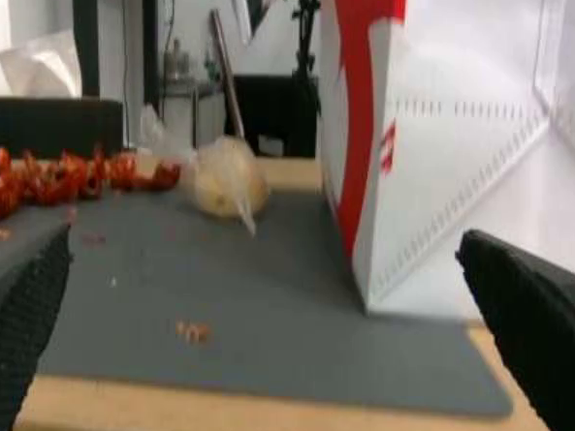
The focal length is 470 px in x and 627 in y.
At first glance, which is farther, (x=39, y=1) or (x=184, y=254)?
(x=39, y=1)

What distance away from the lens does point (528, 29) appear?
278 millimetres

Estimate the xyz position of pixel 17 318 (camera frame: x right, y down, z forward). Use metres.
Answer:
(-0.053, 0.015, 0.086)

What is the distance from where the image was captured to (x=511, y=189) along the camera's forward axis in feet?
0.94

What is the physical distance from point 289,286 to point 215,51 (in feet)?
8.10

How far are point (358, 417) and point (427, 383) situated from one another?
0.146 ft

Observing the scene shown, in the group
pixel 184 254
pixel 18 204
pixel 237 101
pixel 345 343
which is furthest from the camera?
pixel 237 101

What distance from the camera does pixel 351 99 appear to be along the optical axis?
0.33 metres

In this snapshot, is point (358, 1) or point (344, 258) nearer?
point (358, 1)

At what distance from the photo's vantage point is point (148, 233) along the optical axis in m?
0.42

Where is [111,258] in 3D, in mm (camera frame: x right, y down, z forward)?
(-140, 25, 355)

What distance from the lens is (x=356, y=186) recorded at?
0.32 m

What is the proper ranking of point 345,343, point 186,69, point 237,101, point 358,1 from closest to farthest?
1. point 345,343
2. point 358,1
3. point 186,69
4. point 237,101

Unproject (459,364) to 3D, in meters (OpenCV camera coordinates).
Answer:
(0.086, 0.057, 0.254)

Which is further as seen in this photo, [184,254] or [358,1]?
[184,254]

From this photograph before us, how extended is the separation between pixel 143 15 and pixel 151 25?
32 mm

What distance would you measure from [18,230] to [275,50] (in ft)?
7.98

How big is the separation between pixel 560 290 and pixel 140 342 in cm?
20.3

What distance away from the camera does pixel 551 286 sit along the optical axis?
101 millimetres

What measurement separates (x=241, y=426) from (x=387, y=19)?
0.601ft

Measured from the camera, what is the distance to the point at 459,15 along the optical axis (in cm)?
27.2

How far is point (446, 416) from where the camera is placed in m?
0.21

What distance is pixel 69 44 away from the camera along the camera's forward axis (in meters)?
0.73
